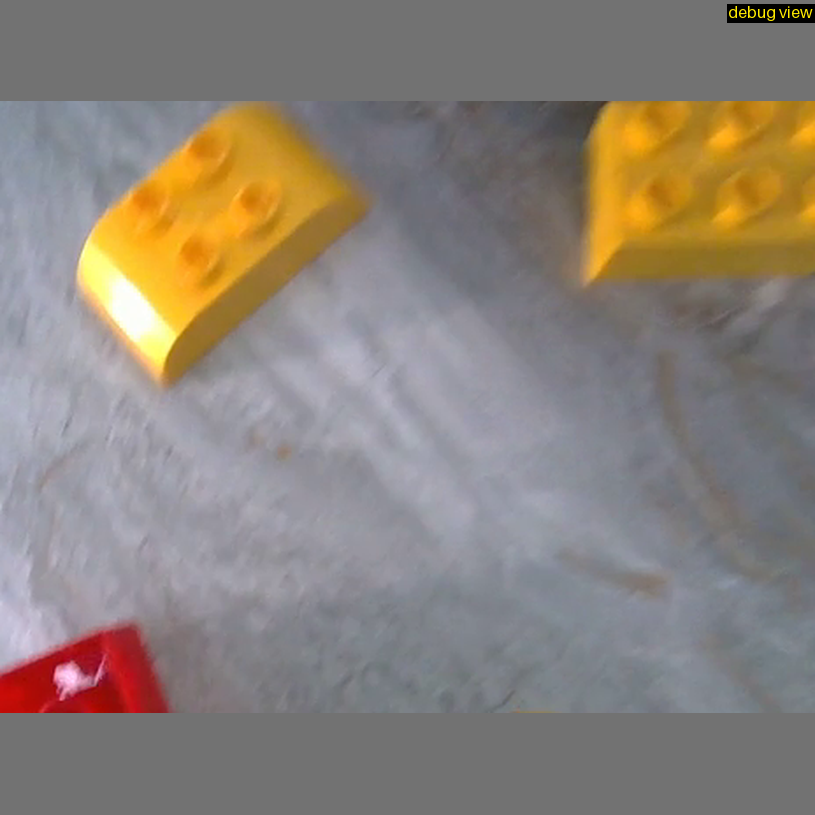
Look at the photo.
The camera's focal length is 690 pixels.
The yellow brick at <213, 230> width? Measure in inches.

1.4

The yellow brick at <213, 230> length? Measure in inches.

2.4

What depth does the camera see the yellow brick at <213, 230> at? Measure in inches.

5.6

